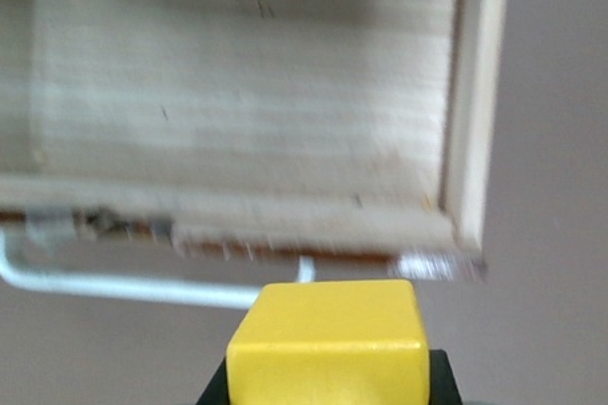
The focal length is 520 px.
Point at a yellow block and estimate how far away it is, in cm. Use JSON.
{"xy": [328, 357], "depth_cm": 12.7}
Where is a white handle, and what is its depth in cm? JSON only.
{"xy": [15, 270], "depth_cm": 26.0}
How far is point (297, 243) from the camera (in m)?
0.232
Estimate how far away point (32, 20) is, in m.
0.281
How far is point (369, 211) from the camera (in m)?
0.278
